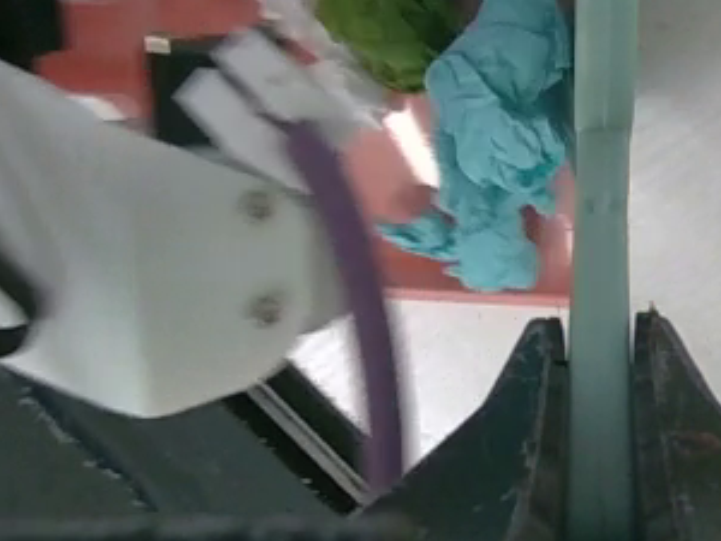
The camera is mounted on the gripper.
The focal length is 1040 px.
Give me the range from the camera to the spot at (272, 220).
7 inches

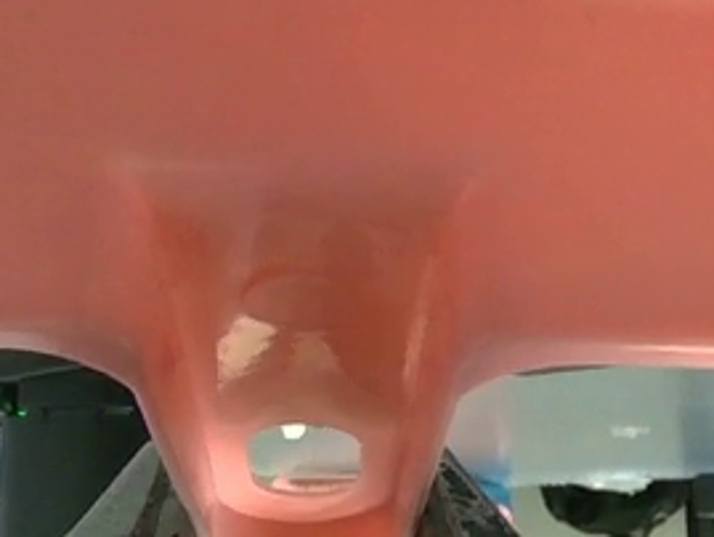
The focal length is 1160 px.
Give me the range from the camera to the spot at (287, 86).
4 inches

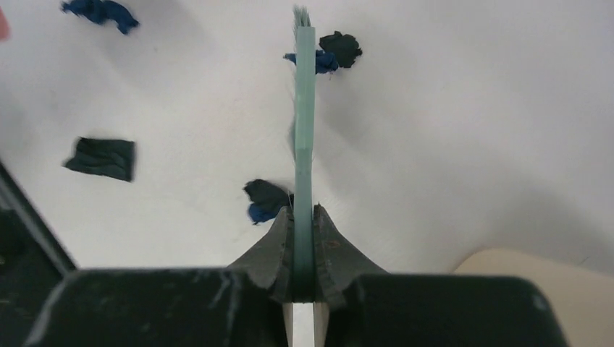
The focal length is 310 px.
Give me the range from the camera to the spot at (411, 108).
14 inches

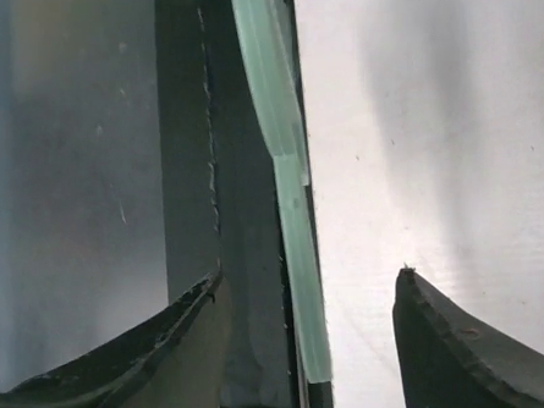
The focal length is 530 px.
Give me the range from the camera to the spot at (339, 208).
15 inches

